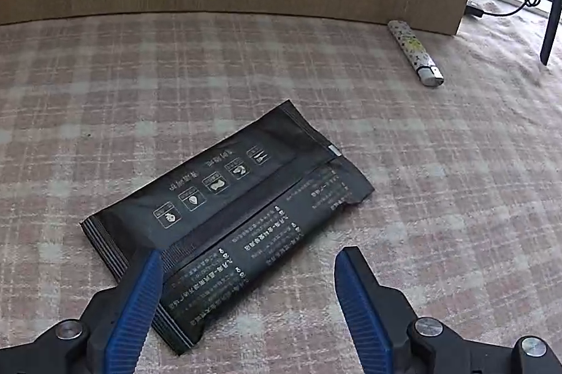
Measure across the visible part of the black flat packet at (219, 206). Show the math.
Physical size ~ 7.0 cm
Edges: (182, 163), (271, 266)
Size in the image = sqrt((271 - 182)**2 + (266 - 163)**2) = 136 px
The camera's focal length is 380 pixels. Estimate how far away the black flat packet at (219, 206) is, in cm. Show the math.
Distance from the camera = focal length * physical size / size in the image = 380 * 7.0 / 136 = 19.6 cm
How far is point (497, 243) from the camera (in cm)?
20.6
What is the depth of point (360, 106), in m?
0.258
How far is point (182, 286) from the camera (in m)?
0.160
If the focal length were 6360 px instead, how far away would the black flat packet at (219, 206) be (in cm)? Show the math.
Distance from the camera = focal length * physical size / size in the image = 6360 * 7.0 / 136 = 327.4 cm
